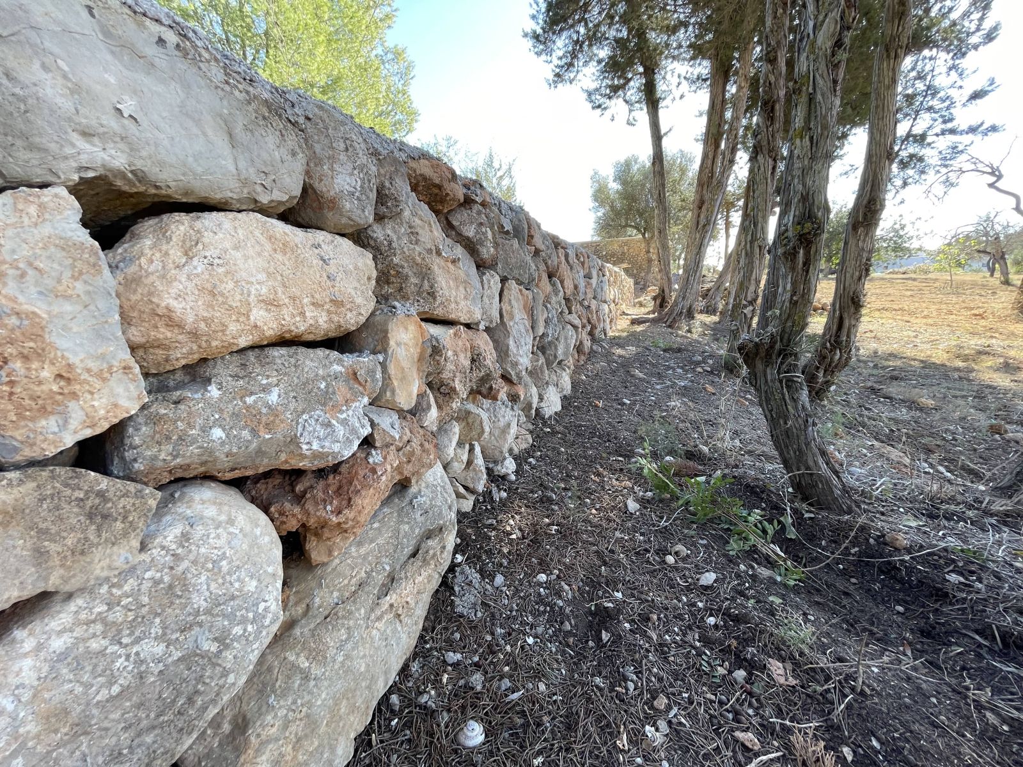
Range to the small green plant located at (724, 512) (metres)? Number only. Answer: 1.42
